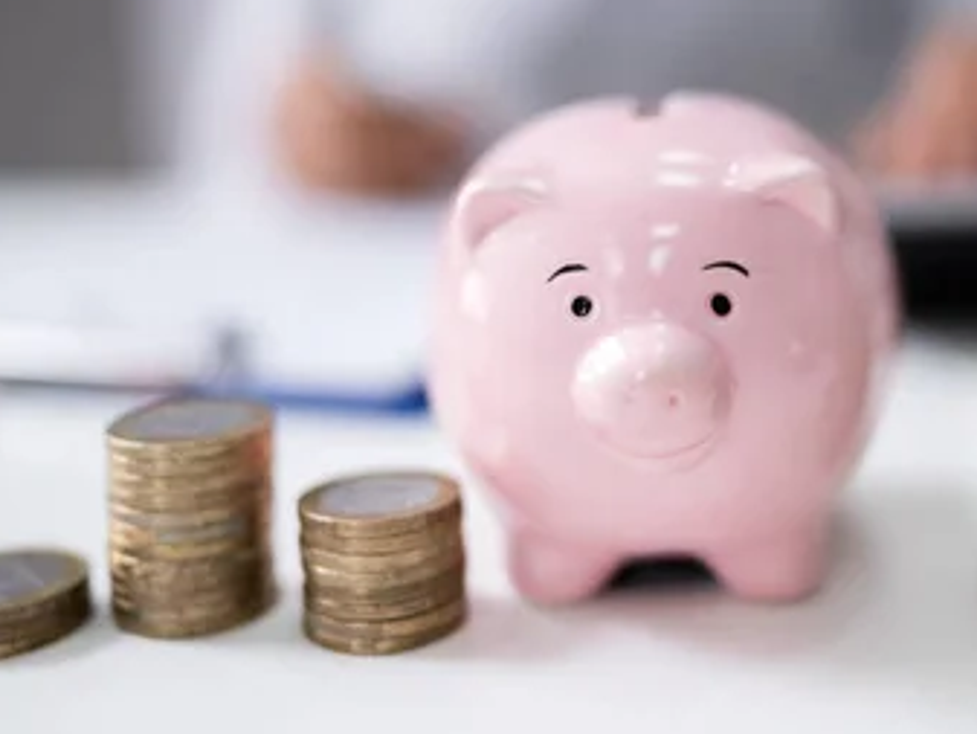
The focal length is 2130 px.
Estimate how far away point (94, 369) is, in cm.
37.2
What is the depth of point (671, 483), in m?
0.28
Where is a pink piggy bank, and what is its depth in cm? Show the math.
Position in the image: (662, 343)
Edge pixels: (662, 105), (662, 552)
Size in pixels = 552 − 105 = 447 px
True size ≈ 5.8 cm
Depth = focal length × true size / size in pixels = 2130 × 5.8 / 447 = 27.6 cm
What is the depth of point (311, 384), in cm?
37.1
